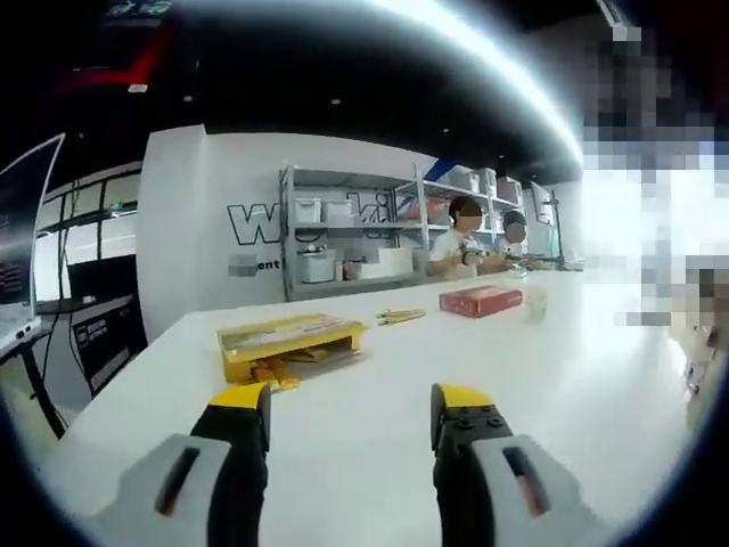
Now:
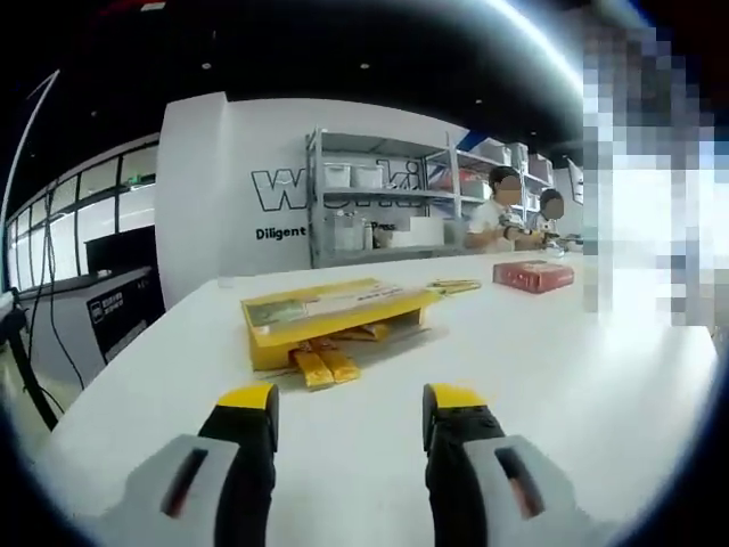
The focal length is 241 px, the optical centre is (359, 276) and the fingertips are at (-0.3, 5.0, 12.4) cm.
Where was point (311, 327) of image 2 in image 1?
[266, 350]
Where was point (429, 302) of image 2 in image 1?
[360, 332]
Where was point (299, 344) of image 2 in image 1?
[258, 363]
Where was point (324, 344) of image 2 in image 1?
[276, 364]
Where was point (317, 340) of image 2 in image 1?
[272, 359]
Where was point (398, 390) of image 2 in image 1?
[335, 402]
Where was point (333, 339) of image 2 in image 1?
[283, 360]
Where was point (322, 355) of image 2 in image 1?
[275, 372]
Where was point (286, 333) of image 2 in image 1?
[250, 353]
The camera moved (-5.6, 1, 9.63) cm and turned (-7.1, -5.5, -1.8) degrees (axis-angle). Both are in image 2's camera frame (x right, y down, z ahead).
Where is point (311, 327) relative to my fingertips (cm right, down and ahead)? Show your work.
Match in image 1: (266, 350)
Lens distortion: too large to triangulate
Estimated depth ~ 22.5 cm
Right of the camera ~ -4.6 cm
Down from the camera ~ 4.9 cm
Offset = (right, down, depth) - fingertips = (-4.6, 4.9, 22.5) - (-0.3, 5.0, 12.4) = (-4.3, -0.1, 10.1) cm
Between the fingers? no
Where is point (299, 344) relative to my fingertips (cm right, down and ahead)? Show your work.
Match in image 1: (258, 363)
Lens distortion: too large to triangulate
Estimated depth ~ 25.3 cm
Right of the camera ~ -6.7 cm
Down from the camera ~ 7.5 cm
Offset = (right, down, depth) - fingertips = (-6.7, 7.5, 25.3) - (-0.3, 5.0, 12.4) = (-6.4, 2.5, 12.9) cm
Between the fingers? no
